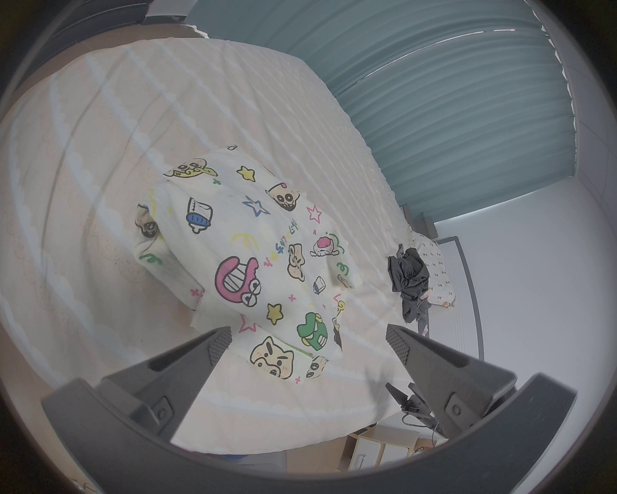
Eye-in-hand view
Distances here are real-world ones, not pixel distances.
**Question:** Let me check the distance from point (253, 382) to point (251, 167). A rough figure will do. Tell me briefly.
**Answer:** That's roughly 25 centimeters.

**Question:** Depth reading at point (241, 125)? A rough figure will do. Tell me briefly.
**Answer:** About 23 centimeters.

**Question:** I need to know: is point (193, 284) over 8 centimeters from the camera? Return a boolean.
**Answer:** True

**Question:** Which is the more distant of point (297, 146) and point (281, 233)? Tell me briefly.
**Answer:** Point (297, 146) is deeper.

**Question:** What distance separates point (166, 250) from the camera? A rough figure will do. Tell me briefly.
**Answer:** I'd estimate 12 centimeters.

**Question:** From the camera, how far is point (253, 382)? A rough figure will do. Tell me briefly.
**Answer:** 15 centimeters.

